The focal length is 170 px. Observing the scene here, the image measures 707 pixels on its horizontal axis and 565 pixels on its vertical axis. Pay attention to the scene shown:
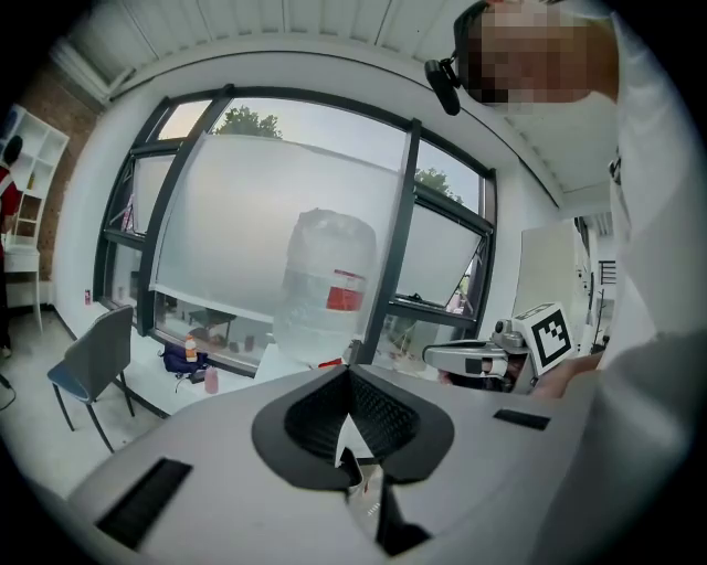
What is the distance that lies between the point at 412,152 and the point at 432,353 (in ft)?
4.639

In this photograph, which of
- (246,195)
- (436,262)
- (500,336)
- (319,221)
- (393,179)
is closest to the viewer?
(500,336)

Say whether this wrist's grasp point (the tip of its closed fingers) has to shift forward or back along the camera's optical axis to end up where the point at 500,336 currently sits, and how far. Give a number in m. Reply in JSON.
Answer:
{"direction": "forward", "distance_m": 0.067}

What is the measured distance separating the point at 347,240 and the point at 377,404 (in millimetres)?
385

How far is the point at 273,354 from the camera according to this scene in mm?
504

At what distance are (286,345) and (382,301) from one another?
2.313 ft

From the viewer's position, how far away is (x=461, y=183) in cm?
124.9

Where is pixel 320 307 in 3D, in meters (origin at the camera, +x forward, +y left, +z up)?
(0.399, 0.075, -0.058)

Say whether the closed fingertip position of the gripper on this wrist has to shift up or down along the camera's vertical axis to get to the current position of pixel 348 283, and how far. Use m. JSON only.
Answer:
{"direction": "up", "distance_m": 0.055}

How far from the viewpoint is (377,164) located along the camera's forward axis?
105.4 cm

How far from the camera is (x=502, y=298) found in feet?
3.428

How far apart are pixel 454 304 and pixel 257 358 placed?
168.8 centimetres

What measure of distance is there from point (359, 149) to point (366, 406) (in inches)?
55.68

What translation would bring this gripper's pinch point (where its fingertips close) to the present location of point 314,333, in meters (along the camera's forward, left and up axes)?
(0.294, 0.102, -0.073)

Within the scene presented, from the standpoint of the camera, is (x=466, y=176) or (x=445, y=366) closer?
(x=445, y=366)

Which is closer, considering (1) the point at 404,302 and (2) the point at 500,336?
(2) the point at 500,336

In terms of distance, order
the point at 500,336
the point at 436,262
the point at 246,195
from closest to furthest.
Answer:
the point at 500,336, the point at 246,195, the point at 436,262

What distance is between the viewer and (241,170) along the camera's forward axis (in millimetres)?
890

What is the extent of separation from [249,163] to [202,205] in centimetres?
43.1

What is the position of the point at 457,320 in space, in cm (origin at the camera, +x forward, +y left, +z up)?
(119.1, -84.5, -29.7)

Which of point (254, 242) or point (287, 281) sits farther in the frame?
point (254, 242)

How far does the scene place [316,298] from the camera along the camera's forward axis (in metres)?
0.395

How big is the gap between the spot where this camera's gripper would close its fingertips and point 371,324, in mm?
932

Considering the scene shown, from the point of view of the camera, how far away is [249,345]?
99.8cm

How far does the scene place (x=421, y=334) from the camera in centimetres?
126.4

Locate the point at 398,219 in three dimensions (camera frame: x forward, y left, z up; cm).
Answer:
(102.2, -29.9, 41.8)

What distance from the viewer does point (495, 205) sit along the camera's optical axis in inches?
46.25
